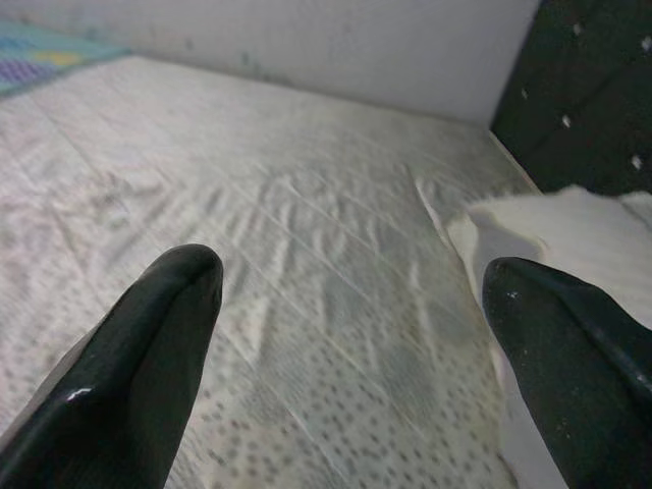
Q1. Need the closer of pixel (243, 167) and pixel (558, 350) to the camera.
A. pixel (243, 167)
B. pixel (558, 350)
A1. B. pixel (558, 350)

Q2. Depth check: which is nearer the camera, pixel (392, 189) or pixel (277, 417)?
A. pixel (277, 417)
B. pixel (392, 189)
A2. A. pixel (277, 417)

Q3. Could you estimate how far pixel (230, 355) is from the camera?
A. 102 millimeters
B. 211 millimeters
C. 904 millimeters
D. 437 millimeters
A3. D. 437 millimeters

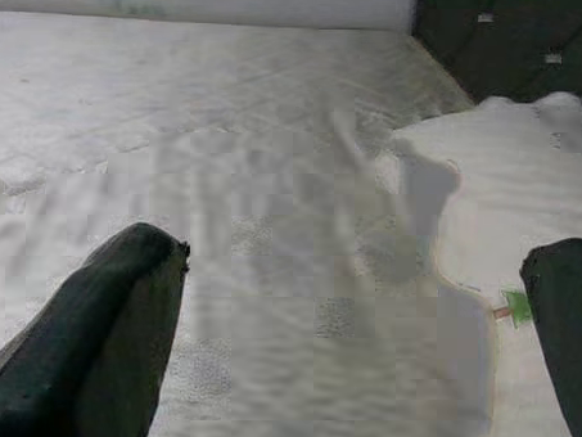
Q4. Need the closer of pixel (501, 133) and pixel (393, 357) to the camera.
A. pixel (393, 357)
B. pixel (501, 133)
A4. A. pixel (393, 357)

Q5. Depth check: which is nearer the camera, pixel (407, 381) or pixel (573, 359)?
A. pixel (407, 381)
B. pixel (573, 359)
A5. B. pixel (573, 359)

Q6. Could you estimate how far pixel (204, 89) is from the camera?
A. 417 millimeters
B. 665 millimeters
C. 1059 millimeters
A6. C. 1059 millimeters

